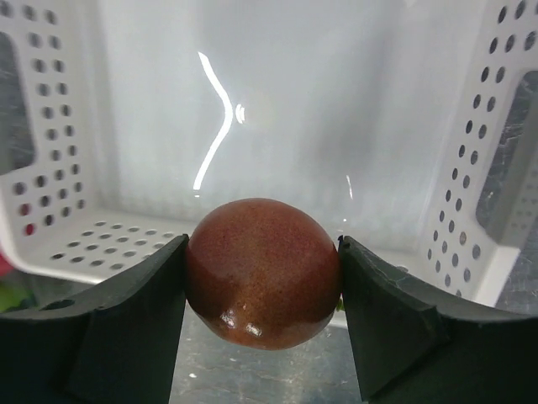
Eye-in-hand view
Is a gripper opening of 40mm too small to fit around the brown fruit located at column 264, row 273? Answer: Yes
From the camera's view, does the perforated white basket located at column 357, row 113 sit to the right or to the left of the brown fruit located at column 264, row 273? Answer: Right
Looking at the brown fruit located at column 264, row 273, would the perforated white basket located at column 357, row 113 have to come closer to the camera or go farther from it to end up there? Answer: Closer
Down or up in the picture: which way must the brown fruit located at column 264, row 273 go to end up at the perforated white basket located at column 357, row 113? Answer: Up
